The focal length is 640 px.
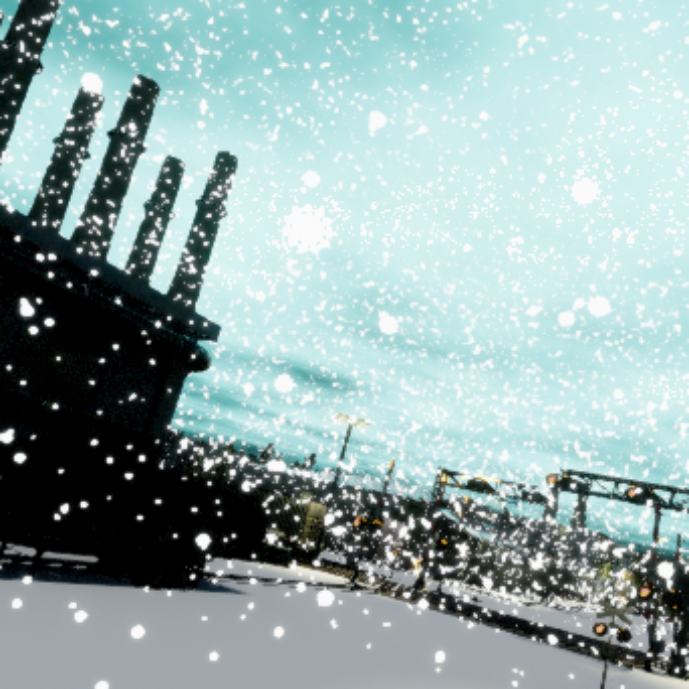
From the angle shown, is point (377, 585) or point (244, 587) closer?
point (244, 587)

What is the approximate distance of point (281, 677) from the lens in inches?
516

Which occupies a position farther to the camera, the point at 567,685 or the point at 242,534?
the point at 242,534

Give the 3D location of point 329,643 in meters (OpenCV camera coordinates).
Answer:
(-0.39, 8.82, 18.03)

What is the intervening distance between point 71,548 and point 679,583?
24.9 m

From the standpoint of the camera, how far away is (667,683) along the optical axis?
77.4 ft

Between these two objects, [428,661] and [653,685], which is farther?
[653,685]

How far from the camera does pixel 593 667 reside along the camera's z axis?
25451mm

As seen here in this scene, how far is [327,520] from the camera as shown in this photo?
4.64m

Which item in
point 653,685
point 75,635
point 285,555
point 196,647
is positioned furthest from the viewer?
point 285,555

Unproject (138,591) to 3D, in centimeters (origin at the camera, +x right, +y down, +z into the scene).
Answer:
(-621, 771, 1981)

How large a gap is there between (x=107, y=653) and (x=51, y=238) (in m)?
16.6

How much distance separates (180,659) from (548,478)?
24338 millimetres

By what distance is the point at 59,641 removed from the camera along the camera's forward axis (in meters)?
12.4

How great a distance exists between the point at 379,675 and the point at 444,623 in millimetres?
15504

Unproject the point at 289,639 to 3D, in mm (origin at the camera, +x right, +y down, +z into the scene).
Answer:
(-1484, 8317, 17352)

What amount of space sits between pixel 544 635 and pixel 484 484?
13637mm

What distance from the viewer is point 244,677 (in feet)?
41.1

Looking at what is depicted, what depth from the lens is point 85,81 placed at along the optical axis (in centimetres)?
666

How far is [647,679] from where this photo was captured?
77.0ft

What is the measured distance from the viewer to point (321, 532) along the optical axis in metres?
40.0

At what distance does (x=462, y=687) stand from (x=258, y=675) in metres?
6.12

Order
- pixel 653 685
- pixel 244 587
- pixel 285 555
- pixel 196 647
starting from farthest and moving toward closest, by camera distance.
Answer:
pixel 285 555, pixel 244 587, pixel 653 685, pixel 196 647
